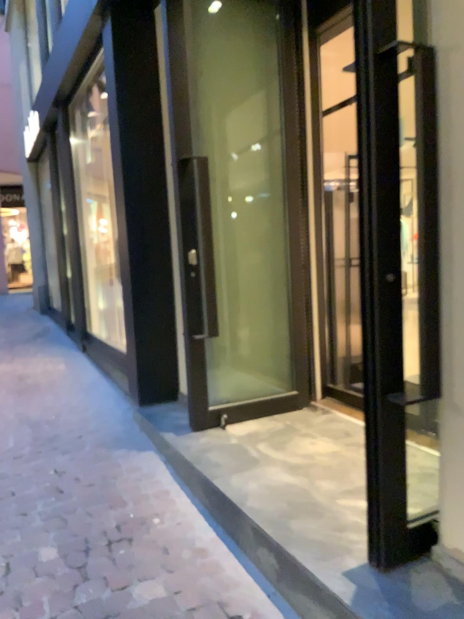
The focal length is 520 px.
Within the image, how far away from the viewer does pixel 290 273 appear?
132 inches

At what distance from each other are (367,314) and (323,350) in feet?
4.98

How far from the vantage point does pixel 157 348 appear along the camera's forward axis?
358cm

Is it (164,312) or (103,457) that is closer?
(103,457)

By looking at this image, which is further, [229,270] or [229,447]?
[229,270]

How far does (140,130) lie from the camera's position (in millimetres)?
3385

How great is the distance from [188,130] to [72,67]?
1933 millimetres

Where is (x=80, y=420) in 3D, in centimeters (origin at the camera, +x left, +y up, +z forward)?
(102, -80, 350)

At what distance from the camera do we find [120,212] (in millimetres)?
3434

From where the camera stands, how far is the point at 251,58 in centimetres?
314

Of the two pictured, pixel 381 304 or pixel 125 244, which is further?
pixel 125 244

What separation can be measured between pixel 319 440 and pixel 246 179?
1605 millimetres

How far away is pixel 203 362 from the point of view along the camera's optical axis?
304cm

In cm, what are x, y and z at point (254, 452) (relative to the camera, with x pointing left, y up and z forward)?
(-11, -75, 261)

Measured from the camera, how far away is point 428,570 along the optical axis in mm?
1569

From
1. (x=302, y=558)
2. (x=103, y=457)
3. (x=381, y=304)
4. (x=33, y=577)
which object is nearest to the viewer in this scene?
(x=381, y=304)

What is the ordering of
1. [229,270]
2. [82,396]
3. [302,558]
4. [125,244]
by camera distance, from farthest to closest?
[82,396] → [125,244] → [229,270] → [302,558]

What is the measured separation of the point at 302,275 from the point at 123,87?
169 centimetres

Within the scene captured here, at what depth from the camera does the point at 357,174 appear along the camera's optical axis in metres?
1.51

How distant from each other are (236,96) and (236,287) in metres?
1.16

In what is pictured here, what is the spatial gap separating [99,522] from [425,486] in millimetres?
1418

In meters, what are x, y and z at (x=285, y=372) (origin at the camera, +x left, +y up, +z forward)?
(-0.36, -0.46, 3.43)

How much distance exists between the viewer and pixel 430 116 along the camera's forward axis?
1476 mm
